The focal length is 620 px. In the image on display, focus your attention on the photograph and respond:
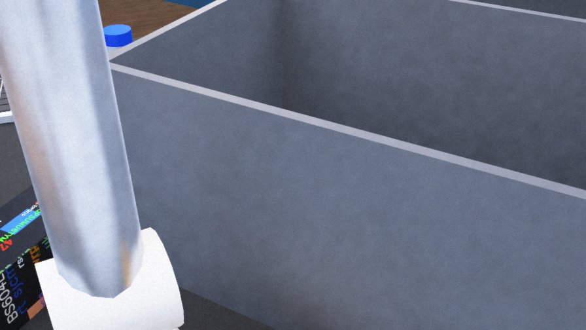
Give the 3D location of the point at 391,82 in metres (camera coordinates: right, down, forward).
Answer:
(0.113, -0.095, 0.705)

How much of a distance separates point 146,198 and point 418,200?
26.0cm

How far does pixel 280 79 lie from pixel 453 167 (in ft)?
1.406

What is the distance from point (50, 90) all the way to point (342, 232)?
0.738 feet

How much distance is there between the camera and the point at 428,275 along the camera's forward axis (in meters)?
0.431

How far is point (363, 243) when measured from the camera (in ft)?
1.466

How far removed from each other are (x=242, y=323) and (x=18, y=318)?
0.651 ft

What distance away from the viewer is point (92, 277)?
39.6 cm

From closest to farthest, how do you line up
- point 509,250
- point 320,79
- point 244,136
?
1. point 509,250
2. point 244,136
3. point 320,79

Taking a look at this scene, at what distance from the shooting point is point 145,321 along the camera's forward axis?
41.9 centimetres

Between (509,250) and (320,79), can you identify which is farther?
(320,79)

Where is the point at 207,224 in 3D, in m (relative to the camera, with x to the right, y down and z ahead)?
(-0.073, 0.051, 0.526)

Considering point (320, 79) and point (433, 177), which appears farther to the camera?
point (320, 79)

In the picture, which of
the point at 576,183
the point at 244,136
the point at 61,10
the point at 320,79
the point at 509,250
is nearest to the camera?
the point at 61,10

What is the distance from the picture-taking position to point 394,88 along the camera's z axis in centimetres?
70.7

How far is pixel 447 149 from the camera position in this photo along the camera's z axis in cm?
71.2

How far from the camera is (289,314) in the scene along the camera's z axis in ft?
1.743

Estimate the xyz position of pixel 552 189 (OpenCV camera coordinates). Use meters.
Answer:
(0.149, 0.014, 0.353)

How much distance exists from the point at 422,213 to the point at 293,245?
12.0 cm

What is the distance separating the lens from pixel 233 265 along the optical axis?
1.759 feet

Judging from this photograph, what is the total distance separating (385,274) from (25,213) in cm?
34.7

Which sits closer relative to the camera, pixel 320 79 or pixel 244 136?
pixel 244 136

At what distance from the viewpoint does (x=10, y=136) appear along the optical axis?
83.2cm
